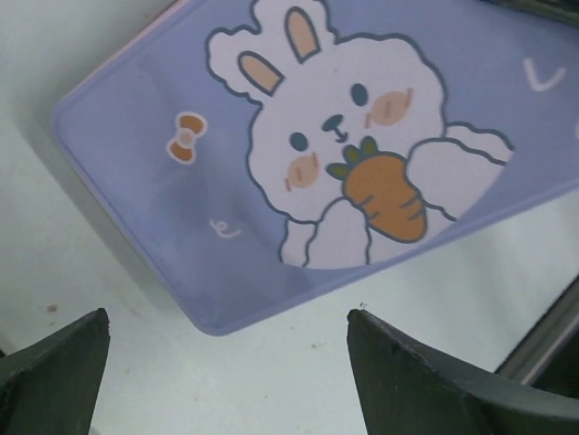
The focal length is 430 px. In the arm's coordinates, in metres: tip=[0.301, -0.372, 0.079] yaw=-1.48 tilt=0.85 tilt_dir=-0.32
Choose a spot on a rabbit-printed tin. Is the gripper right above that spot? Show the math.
Rabbit-printed tin: pixel (279, 149)
Where the gripper would land: (184, 297)
Offset right in the image ≈ 0.026 m
Offset up in the image ≈ 0.060 m
Image right, in the arm's axes = (cos(yaw), sin(yaw)) = (cos(-1.48), sin(-1.48)) = (0.091, -0.996)
Image up, in the arm's axes = (-sin(yaw), cos(yaw)) = (0.996, 0.091)
Move = offset right × image right + offset up × image up = 0.026 × (0.091, -0.996) + 0.060 × (0.996, 0.091) = (0.062, -0.020) m
New position = tip + move = (0.301, -0.372) + (0.062, -0.020) = (0.363, -0.392) m
Distance to move = √(0.062² + (-0.020)²) = 0.065 m
Lined up (within 0.02 m)? 0.065 ≥ 0.02, so no
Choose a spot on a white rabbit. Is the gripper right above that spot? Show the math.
White rabbit: pixel (353, 138)
Where the gripper would land: (184, 297)
Offset right in the image ≈ 0.045 m
Offset up in the image ≈ 0.062 m
Image right, in the arm's axes = (cos(yaw), sin(yaw)) = (cos(-1.48), sin(-1.48)) = (0.091, -0.996)
Image up, in the arm's axes = (-sin(yaw), cos(yaw)) = (0.996, 0.091)
Move = offset right × image right + offset up × image up = 0.045 × (0.091, -0.996) + 0.062 × (0.996, 0.091) = (0.066, -0.039) m
New position = tip + move = (0.301, -0.372) + (0.066, -0.039) = (0.367, -0.411) m
Distance to move = √(0.066² + (-0.039)²) = 0.077 m
Lined up (within 0.02 m)? 0.077 ≥ 0.02, so no
